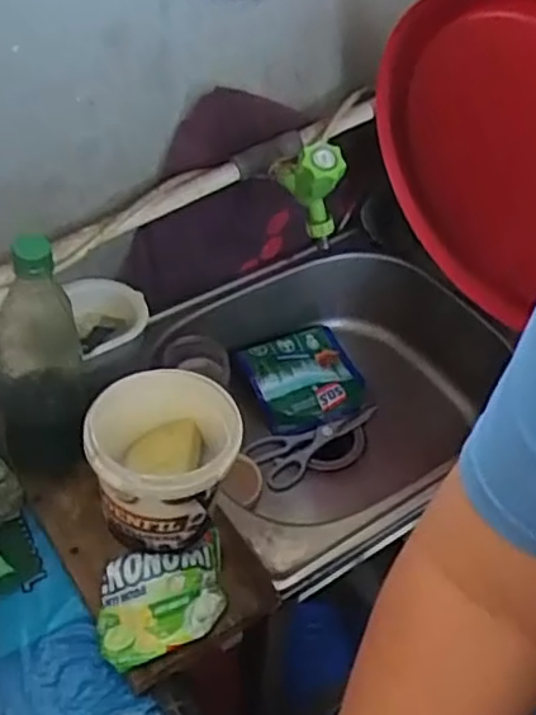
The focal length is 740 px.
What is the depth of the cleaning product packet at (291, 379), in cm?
103.7
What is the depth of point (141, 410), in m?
0.618
